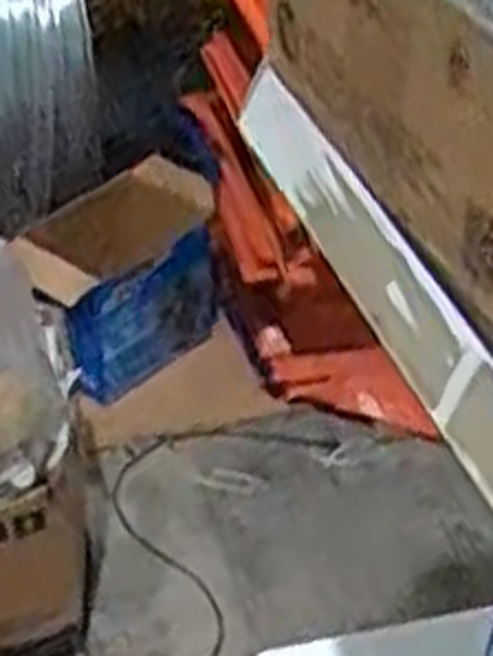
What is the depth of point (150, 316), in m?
1.905
